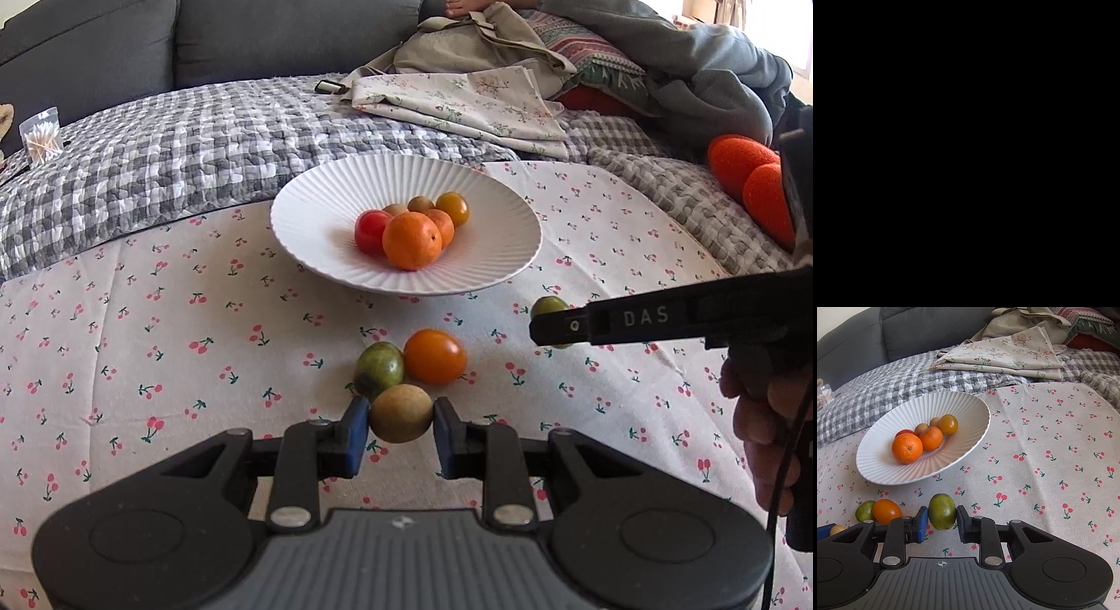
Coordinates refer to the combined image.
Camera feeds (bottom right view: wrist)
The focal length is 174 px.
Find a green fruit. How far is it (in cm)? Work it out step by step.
Pixel: (942, 511)
Edges: (942, 493), (942, 530)
Apparent size = 530 − 493 = 37 px
True size ≈ 3.0 cm
Depth = focal length × true size ÷ apparent size = 174 × 3.0 ÷ 37 = 14.1 cm
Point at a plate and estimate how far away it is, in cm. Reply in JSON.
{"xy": [887, 467], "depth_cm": 23.6}
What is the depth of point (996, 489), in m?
0.19
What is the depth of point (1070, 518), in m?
0.14
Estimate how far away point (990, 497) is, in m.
0.19
